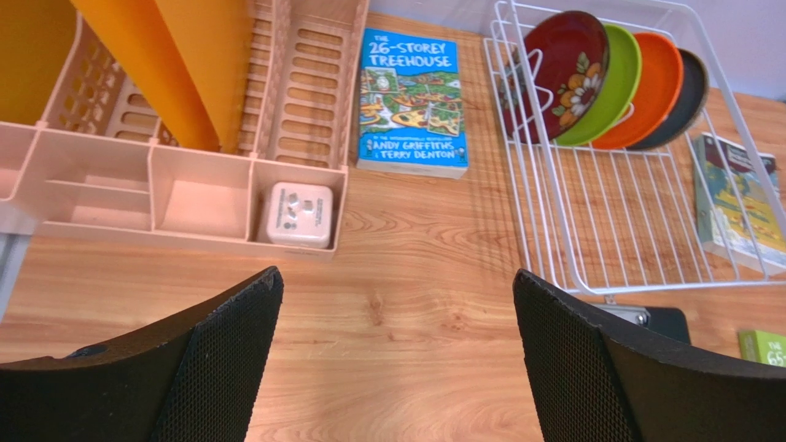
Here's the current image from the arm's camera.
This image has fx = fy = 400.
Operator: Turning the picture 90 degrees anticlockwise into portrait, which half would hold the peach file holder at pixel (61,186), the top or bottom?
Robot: Bottom
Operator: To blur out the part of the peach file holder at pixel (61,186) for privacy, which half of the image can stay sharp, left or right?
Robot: Right
